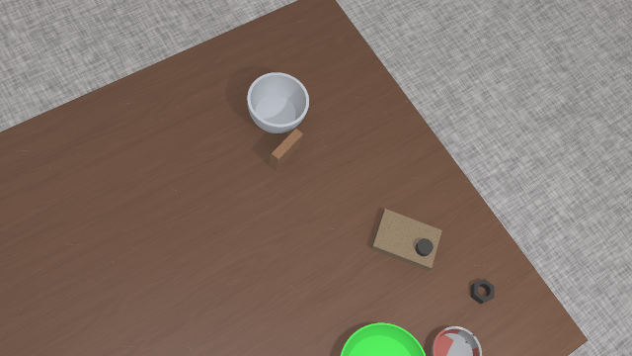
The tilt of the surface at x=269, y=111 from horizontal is 0°.
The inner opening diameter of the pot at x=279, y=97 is 0.091 metres.
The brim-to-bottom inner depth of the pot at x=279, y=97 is 0.046 metres.
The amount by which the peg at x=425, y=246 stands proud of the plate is 0.013 metres.
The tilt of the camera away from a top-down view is 25°.
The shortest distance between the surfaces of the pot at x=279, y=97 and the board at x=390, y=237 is 0.195 metres.
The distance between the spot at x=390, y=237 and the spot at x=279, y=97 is 0.304 metres.
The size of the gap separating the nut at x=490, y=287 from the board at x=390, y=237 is 0.071 metres.
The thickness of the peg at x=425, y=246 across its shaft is 0.026 metres.
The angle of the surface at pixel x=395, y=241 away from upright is 90°.
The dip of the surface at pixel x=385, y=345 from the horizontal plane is 0°.
